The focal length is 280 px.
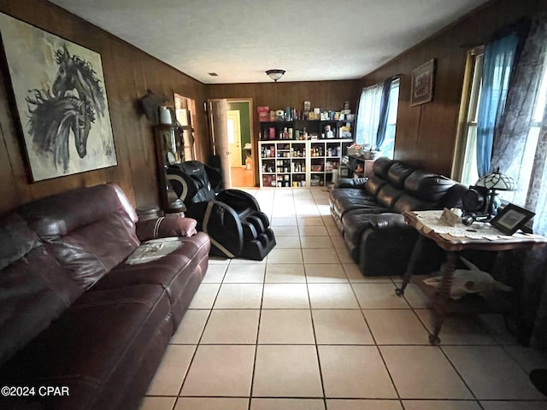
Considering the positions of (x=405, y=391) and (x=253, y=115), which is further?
(x=253, y=115)

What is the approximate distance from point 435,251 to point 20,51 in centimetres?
344

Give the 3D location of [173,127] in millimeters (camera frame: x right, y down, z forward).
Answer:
(-1307, -1007, 3705)

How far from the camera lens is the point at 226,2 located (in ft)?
6.98

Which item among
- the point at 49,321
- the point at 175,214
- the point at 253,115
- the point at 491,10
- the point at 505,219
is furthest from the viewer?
the point at 253,115

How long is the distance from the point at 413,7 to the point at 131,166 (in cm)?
306

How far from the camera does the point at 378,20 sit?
255 cm

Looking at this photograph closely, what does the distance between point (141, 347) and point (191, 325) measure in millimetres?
676

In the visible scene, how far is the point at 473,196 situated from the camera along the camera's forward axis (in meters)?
2.06

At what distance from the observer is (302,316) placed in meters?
2.12

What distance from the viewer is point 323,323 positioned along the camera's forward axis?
2.04 m

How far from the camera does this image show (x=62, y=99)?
7.16 ft

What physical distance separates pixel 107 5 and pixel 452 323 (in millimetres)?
3440

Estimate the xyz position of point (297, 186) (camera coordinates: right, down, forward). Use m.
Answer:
(0.54, -0.42, 6.56)

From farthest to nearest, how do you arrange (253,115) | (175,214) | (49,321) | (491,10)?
(253,115)
(175,214)
(491,10)
(49,321)

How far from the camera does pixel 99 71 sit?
8.58ft

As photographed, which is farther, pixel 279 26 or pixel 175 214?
pixel 175 214

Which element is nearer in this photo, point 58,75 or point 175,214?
point 58,75

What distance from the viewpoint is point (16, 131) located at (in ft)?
6.01

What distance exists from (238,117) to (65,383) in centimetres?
847

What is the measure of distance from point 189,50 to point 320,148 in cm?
363

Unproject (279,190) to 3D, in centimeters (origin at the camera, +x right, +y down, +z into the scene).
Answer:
(12, -33, 634)

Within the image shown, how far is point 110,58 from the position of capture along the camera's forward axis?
9.25ft
